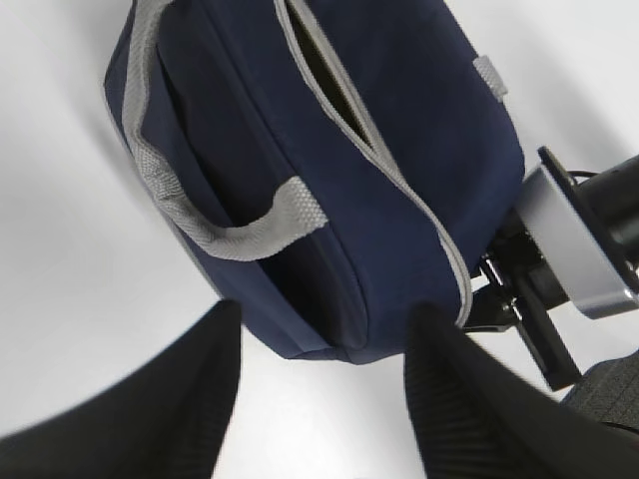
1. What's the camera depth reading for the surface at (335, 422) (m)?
Approx. 0.389 m.
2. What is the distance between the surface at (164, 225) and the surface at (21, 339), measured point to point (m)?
Approx. 0.125 m.
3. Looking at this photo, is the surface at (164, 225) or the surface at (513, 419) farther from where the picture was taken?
The surface at (164, 225).
